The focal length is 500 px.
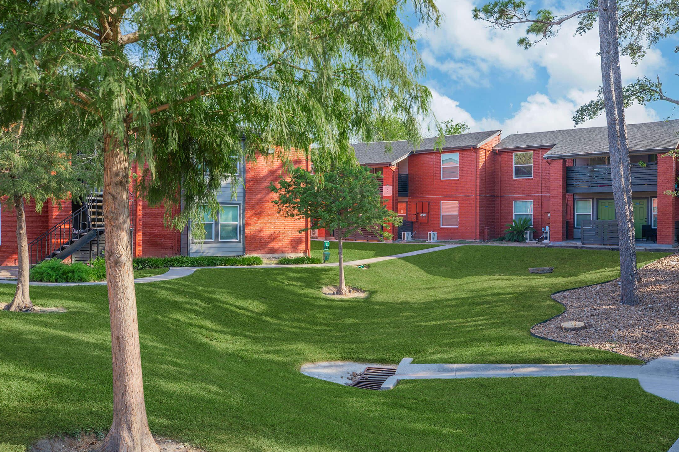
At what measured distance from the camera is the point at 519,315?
1355 cm

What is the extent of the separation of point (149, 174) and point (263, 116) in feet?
5.17

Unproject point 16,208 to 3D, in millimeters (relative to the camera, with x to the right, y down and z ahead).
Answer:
(-7042, -386, 10910)

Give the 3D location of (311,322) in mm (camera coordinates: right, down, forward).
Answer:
(-813, 2793, 14383)

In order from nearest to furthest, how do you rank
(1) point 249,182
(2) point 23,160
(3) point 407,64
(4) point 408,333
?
(3) point 407,64, (2) point 23,160, (4) point 408,333, (1) point 249,182

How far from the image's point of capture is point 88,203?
61.6 feet

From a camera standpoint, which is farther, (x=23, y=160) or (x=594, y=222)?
(x=594, y=222)

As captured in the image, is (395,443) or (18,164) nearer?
(395,443)

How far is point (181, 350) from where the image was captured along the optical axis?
968 cm

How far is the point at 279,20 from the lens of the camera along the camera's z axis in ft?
15.2

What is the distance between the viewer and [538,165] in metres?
30.2

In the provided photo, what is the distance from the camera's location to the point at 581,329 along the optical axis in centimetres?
1164

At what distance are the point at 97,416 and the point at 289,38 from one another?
15.3 ft

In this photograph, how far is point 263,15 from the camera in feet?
14.0

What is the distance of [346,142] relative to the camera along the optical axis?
5260 mm

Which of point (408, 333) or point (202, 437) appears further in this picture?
point (408, 333)

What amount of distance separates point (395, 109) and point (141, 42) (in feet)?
8.12

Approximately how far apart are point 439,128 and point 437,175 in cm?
2812

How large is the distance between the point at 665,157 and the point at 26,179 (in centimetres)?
2638

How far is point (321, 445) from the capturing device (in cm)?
557

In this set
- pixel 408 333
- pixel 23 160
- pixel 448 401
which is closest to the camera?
pixel 448 401

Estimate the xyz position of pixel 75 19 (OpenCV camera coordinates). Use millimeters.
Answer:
(-2204, -1730, 4162)

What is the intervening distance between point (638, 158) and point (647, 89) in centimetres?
1294
